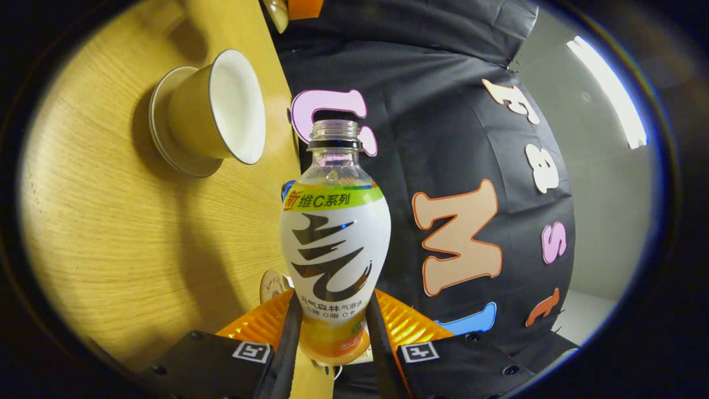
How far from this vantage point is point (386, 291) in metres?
0.59

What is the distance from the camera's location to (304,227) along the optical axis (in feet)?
0.26

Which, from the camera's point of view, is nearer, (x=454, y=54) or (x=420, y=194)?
(x=420, y=194)

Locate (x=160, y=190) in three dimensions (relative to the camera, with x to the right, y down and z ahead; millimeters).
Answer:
(-116, -6, 87)

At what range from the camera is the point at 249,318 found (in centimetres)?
8.5

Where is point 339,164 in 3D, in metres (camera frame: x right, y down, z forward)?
(-0.007, -0.018, 0.096)

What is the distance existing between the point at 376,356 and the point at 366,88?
3.172ft

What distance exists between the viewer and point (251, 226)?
225 mm

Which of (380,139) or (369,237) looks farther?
(380,139)

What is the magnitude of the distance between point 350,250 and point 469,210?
27.17 inches

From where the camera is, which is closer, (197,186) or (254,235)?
(197,186)

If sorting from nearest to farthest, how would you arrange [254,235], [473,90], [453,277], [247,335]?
[247,335] < [254,235] < [453,277] < [473,90]

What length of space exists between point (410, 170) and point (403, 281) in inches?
16.23

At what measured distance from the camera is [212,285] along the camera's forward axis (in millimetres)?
115

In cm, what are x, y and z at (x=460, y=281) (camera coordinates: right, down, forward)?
(35.5, 30.4, 58.3)

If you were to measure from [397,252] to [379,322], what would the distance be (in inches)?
22.12

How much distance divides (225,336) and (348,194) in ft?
0.32

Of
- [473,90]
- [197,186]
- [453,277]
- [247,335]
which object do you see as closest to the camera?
[247,335]

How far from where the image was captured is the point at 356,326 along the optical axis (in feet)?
0.34

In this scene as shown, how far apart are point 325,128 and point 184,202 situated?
0.11 meters

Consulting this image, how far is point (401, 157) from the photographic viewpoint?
0.71 m

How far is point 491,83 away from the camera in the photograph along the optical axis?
0.86 m

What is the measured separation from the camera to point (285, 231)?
0.09 metres
